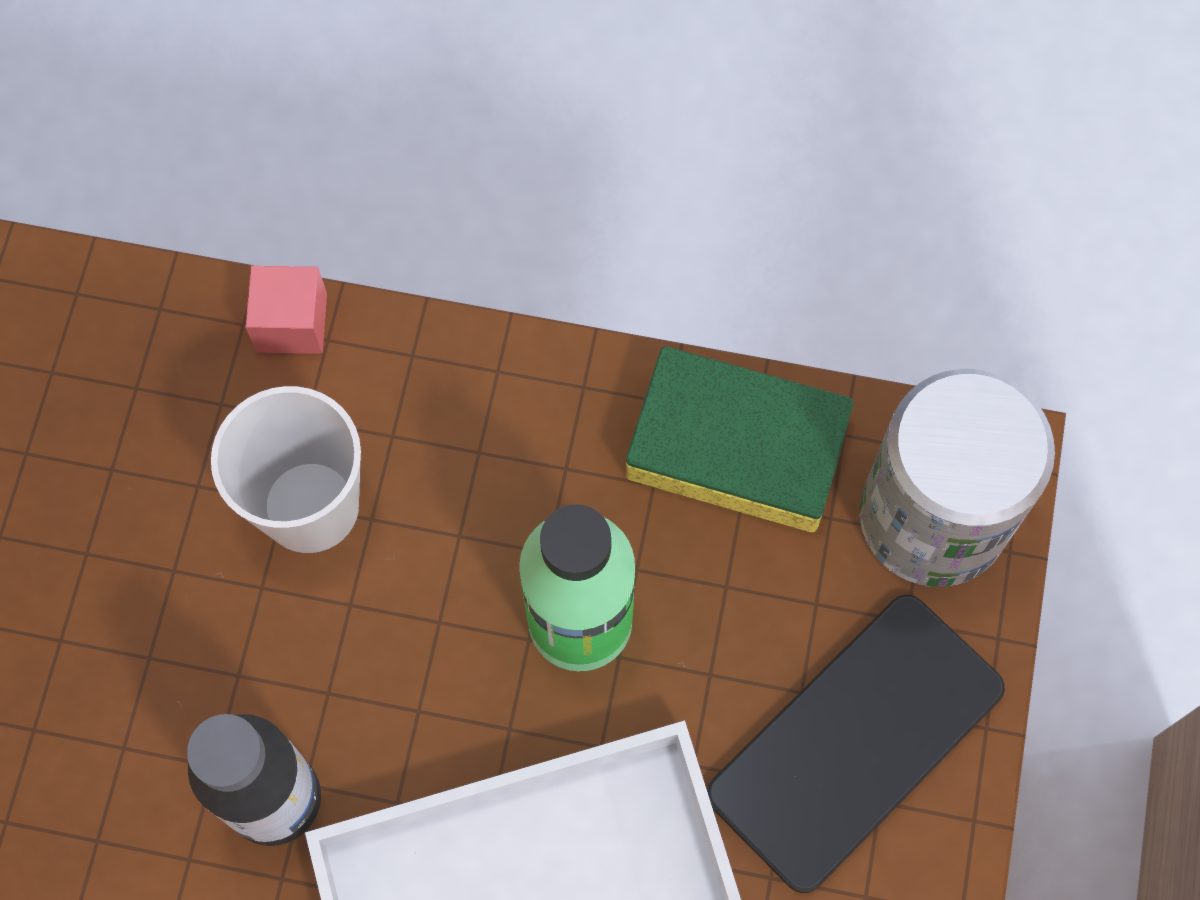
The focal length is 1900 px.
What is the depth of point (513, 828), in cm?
89.2
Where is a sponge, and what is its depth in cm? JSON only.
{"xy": [738, 438], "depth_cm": 92.9}
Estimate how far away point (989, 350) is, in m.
1.721
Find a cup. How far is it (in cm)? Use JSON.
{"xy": [290, 467], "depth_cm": 94.9}
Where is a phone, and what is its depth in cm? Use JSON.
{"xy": [855, 743], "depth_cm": 89.9}
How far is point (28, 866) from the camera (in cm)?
89.0
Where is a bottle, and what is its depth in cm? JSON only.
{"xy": [578, 588], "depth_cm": 81.2}
